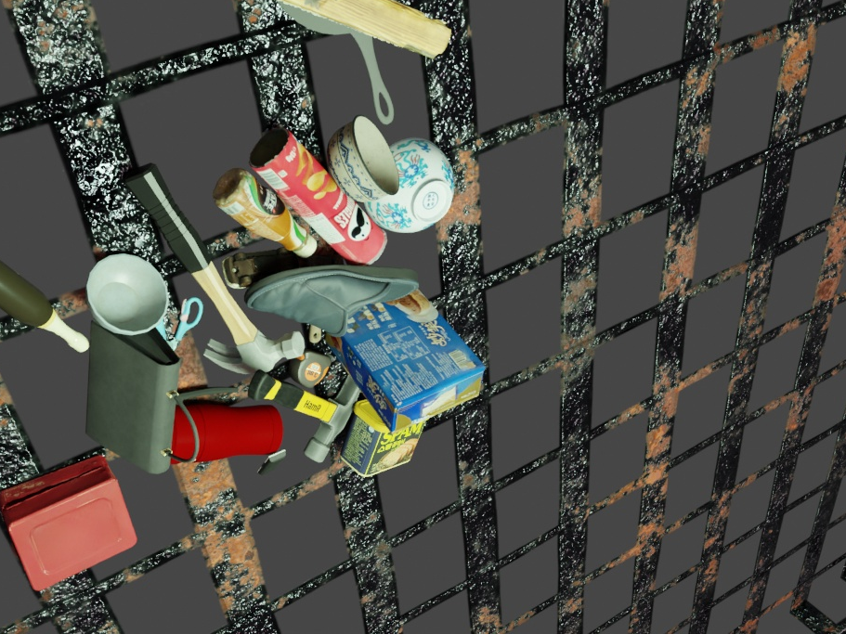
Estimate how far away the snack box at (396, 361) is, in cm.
126.8
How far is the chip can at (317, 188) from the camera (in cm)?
115.6
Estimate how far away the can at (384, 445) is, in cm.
141.6
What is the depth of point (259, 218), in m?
1.11
